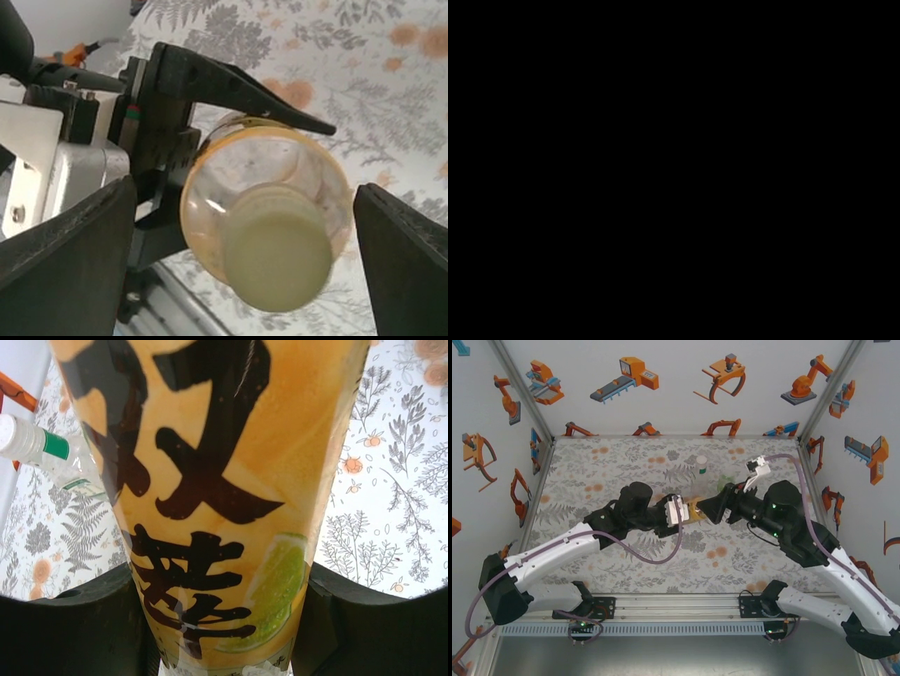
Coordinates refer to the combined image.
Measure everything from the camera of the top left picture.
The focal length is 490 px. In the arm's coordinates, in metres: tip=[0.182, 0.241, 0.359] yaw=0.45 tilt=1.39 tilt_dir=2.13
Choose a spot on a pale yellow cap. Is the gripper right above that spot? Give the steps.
Pale yellow cap: at (278, 260)
Spot straight below the gripper: (246, 191)
Gap right in the picture ≈ 0.010 m
Gap up in the picture ≈ -0.021 m
Picture right, in the arm's axes = (cos(yaw), sin(yaw)) = (cos(0.45), sin(0.45)) = (0.900, 0.435)
Picture up, in the arm's axes = (-sin(yaw), cos(yaw)) = (-0.435, 0.900)
Move = gap right × picture right + gap up × picture up = 0.010 × (0.900, 0.435) + (-0.021) × (-0.435, 0.900) = (0.018, -0.015) m
Goal = tip + move = (0.182, 0.241) + (0.018, -0.015) = (0.200, 0.226) m
Distance to move = √(0.018² + (-0.015)²) = 0.023 m
Lined up (within 0.02 m)? 0.023 ≥ 0.02, so no
